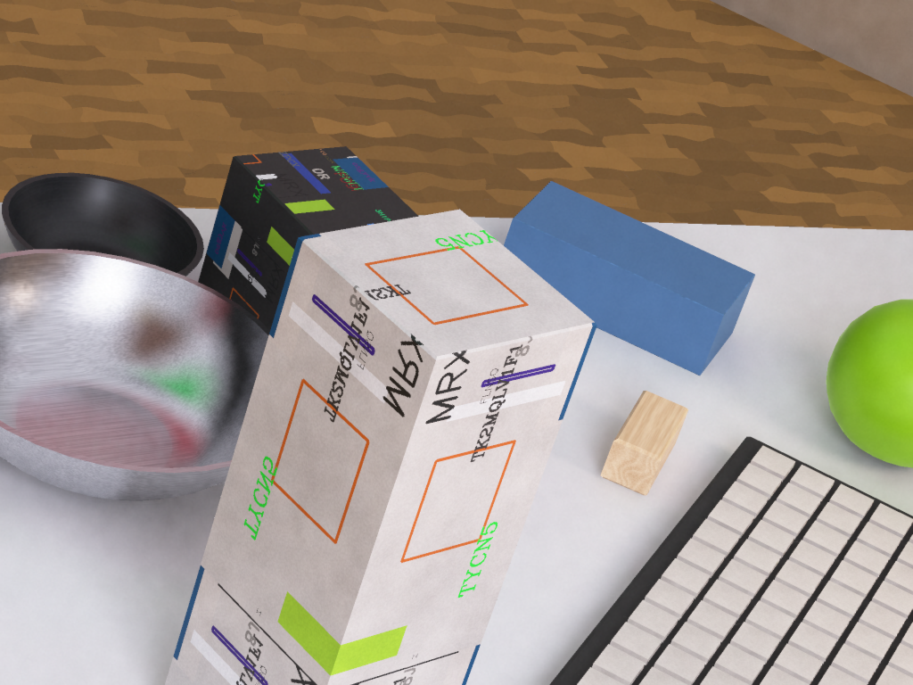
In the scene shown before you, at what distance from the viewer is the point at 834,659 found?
1150mm

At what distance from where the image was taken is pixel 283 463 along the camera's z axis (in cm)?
95.3

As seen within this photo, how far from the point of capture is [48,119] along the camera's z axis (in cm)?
299.3

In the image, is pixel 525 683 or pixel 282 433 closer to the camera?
pixel 282 433

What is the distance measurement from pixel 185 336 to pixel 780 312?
0.35 metres

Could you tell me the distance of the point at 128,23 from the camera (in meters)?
3.23

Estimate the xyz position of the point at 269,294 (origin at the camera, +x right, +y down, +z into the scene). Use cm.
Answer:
(-7.9, -2.0, 122.2)

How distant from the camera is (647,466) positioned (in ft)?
4.06

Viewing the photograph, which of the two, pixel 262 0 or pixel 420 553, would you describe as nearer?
pixel 420 553

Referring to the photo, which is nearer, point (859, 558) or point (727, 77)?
point (859, 558)

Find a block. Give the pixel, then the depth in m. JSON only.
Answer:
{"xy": [631, 276], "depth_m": 1.338}

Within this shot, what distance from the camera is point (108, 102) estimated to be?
10.042 ft

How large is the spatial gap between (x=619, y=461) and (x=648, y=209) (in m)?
1.99

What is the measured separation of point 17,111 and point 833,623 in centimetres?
194.7

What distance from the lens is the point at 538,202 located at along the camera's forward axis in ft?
4.49

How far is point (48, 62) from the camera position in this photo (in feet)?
10.16

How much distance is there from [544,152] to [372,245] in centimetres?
232.9

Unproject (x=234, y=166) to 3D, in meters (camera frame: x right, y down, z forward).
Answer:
(-0.094, -0.075, 1.232)
